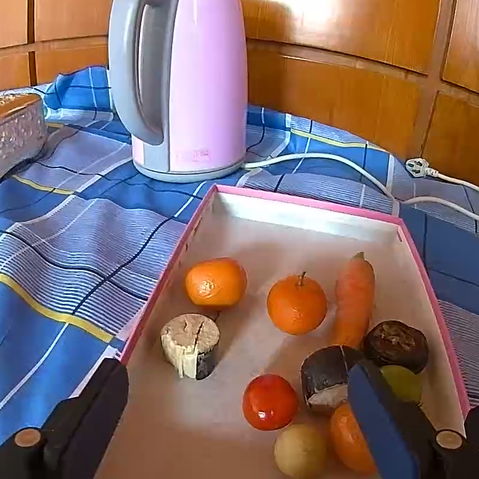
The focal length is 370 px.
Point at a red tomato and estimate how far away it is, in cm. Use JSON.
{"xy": [270, 403], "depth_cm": 16.9}
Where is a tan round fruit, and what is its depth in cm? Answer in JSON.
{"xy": [300, 450], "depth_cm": 14.9}
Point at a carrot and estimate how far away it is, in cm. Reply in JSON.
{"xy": [355, 298], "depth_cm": 23.5}
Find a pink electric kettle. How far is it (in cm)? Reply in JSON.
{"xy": [184, 74], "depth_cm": 32.9}
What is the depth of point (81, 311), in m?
0.226
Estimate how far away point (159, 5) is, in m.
0.282
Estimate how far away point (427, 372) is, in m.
0.211
